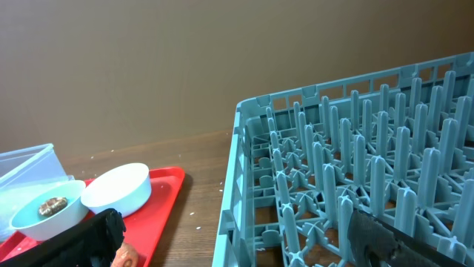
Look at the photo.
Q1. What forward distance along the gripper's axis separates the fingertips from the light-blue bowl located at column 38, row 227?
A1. 0.204 meters

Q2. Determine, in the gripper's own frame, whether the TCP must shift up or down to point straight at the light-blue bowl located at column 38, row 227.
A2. down

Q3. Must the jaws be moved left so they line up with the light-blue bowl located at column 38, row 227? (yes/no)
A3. yes

